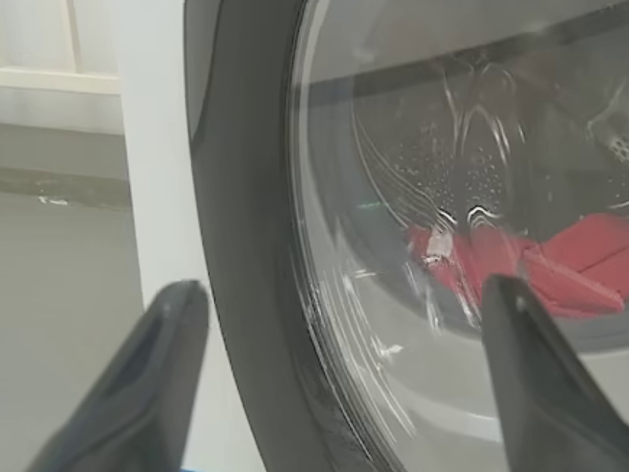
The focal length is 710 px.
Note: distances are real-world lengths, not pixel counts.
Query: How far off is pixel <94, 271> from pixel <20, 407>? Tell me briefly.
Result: About 318 mm apart.
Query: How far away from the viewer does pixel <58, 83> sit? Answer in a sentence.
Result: The depth is 1347 mm.
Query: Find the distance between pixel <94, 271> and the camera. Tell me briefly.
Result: About 1189 mm from the camera.
